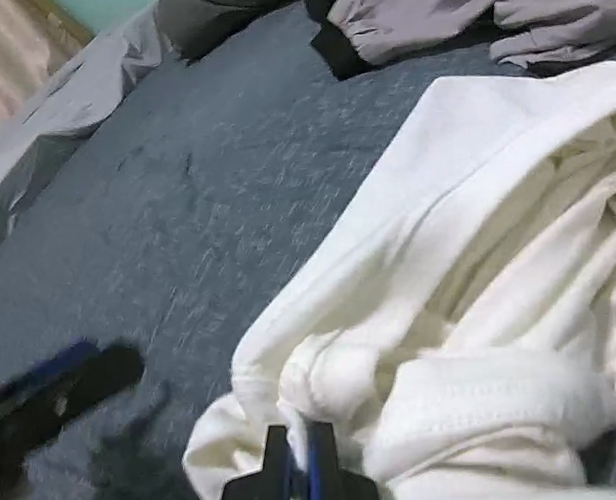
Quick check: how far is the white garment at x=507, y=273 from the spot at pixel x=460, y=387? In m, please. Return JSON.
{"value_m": 0.045}

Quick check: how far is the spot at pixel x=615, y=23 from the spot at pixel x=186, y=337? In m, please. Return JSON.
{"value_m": 0.390}

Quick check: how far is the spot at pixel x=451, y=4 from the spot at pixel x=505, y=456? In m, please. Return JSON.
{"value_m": 0.382}

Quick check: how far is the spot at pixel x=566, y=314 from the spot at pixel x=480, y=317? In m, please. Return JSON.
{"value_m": 0.033}

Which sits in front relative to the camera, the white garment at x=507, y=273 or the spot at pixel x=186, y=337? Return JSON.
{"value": "white garment at x=507, y=273"}

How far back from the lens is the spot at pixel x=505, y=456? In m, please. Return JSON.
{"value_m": 0.101}

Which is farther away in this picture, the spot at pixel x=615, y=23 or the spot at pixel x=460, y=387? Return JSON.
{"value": "spot at pixel x=615, y=23"}

